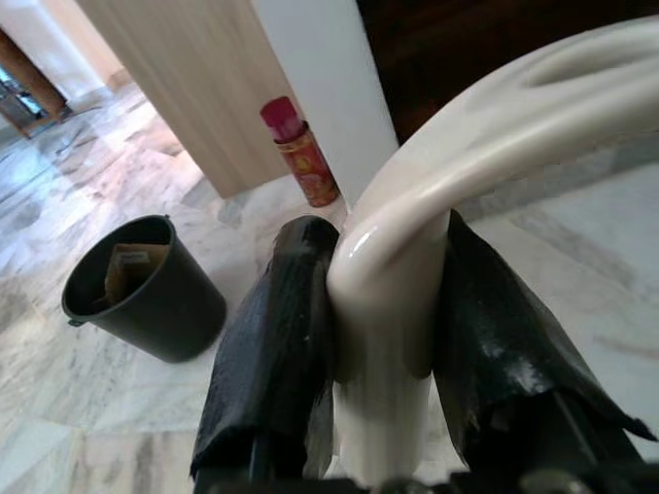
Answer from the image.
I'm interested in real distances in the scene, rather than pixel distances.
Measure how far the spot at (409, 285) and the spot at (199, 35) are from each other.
106.7 cm

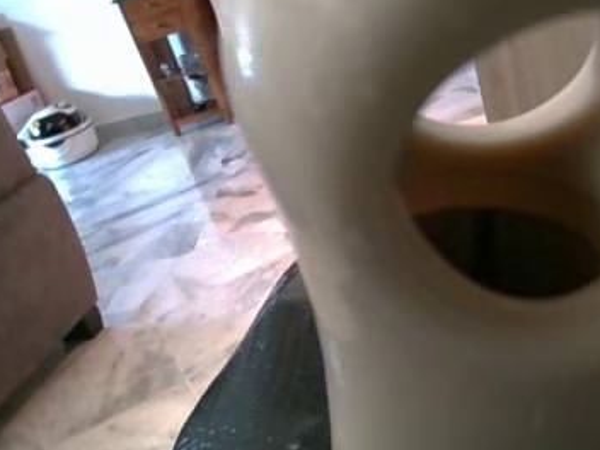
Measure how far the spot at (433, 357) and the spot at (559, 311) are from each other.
1.2 cm

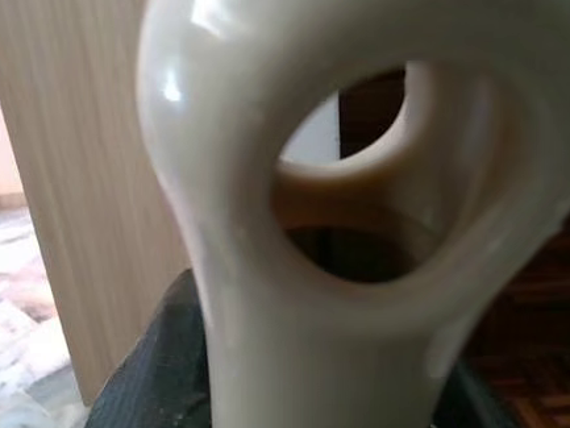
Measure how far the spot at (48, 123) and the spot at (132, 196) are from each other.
20.2 cm

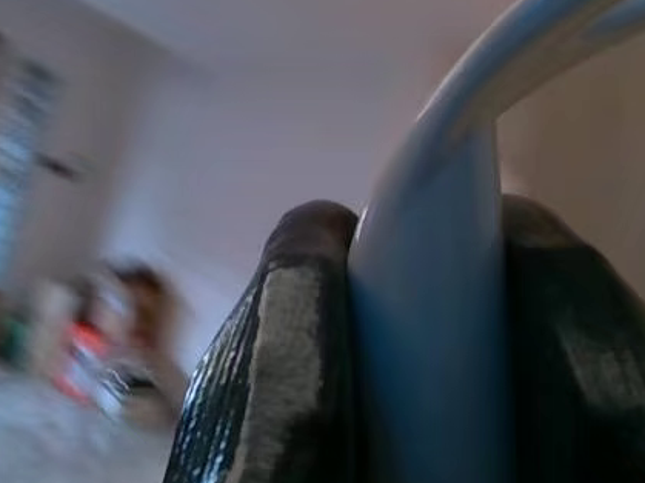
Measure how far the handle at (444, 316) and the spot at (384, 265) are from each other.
0.8 cm

